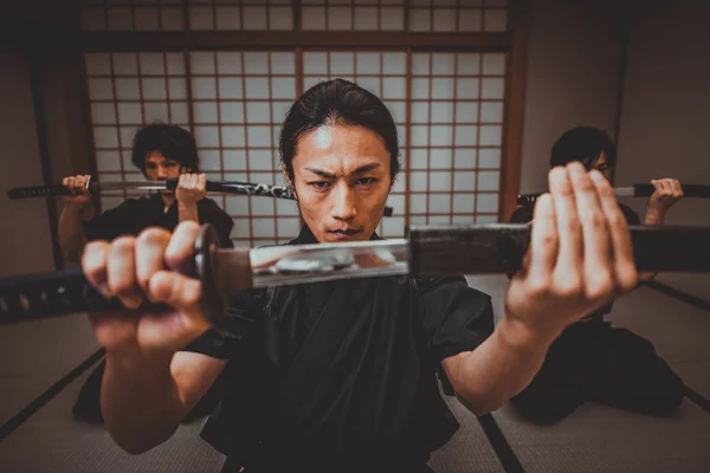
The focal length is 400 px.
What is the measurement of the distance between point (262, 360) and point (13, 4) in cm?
577

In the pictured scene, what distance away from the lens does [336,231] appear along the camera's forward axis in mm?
1234

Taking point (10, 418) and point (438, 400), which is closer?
point (438, 400)

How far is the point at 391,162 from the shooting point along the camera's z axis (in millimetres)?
1401

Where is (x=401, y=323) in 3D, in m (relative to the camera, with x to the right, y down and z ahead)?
(0.15, 0.27, 1.25)

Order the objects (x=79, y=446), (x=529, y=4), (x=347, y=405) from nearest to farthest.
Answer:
1. (x=347, y=405)
2. (x=79, y=446)
3. (x=529, y=4)

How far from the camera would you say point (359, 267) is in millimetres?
688

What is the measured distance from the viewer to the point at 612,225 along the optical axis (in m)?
0.65

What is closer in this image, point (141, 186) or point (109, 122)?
point (141, 186)

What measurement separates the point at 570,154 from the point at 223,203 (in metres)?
4.40

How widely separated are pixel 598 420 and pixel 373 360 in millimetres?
1932

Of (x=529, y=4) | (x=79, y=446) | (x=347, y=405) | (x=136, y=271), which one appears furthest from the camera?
(x=529, y=4)

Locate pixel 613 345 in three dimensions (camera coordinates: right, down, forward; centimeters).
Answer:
(171, 72, 266)

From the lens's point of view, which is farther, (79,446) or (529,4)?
(529,4)

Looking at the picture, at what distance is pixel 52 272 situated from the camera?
0.64 meters

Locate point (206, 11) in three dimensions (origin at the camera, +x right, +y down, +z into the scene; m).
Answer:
(-1.84, -2.80, 5.00)

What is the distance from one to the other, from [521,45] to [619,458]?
4.85 m

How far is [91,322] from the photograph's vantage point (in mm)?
680

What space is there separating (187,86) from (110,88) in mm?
996

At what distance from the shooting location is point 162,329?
694 millimetres

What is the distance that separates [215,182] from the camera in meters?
3.34

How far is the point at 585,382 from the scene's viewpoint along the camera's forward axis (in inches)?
99.5

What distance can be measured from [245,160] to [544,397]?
4.69 metres
